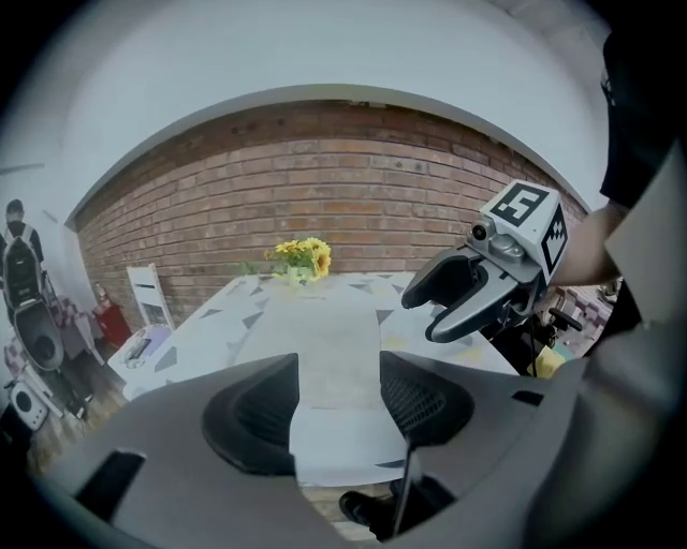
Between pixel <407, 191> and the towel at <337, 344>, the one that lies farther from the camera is pixel <407, 191>.
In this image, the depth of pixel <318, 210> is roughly 23.4 inches.
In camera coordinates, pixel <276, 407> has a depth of 2.5 inches.
